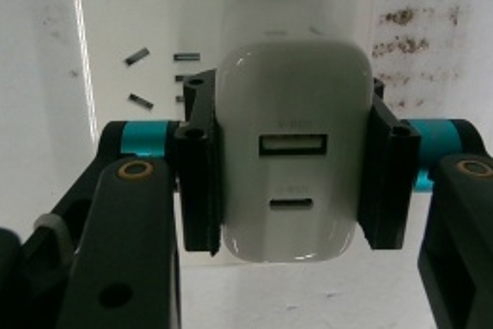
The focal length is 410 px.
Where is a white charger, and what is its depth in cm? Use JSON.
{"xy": [293, 89], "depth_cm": 8.4}
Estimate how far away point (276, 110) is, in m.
0.085
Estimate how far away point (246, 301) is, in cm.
19.0
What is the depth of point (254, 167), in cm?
8.9
